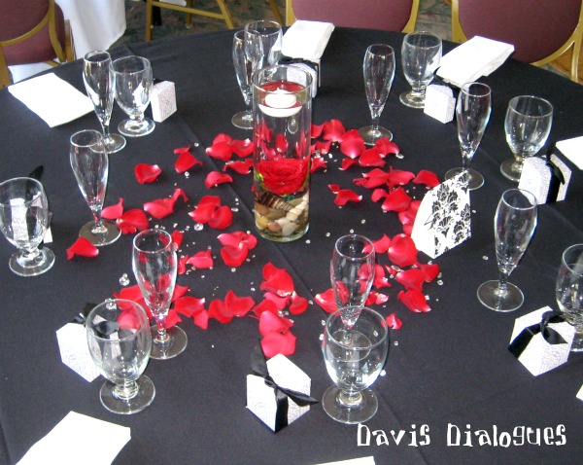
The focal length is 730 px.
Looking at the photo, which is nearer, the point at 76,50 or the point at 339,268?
the point at 339,268

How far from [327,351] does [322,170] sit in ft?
2.24

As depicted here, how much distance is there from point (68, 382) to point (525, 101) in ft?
3.82

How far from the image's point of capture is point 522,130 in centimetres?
163

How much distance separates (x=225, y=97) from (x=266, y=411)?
3.48 feet

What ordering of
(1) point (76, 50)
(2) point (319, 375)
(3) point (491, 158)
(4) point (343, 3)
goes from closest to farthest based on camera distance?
1. (2) point (319, 375)
2. (3) point (491, 158)
3. (4) point (343, 3)
4. (1) point (76, 50)

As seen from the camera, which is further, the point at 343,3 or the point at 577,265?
the point at 343,3

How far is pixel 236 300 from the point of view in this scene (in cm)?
133

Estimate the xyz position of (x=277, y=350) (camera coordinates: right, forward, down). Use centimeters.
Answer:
(-2, 125, 20)

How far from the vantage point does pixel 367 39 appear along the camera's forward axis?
220 cm

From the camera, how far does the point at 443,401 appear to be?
117 cm

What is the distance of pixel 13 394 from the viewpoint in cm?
117

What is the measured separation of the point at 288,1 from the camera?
265cm

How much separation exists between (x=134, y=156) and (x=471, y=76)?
906 mm

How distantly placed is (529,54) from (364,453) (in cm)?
189

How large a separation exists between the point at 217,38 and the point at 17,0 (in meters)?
0.91

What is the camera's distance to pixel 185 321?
4.35 feet

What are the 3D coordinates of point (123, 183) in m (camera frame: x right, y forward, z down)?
(-0.38, 1.65, -0.11)

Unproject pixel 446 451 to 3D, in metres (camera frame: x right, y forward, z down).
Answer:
(0.23, 1.10, 0.33)

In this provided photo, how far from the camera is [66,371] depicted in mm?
1213

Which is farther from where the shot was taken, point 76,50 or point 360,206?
point 76,50

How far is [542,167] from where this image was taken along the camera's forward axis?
1.57 m

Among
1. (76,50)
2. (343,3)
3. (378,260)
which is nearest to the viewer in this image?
(378,260)
